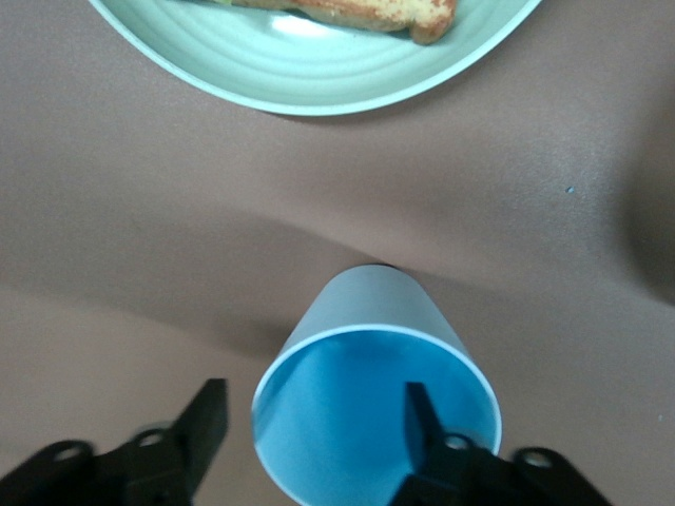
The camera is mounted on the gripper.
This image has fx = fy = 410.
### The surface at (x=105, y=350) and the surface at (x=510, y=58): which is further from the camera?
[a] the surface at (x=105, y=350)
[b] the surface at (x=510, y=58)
a

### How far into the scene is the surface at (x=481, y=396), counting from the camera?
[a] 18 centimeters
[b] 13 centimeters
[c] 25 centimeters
b

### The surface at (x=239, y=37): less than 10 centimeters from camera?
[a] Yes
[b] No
b

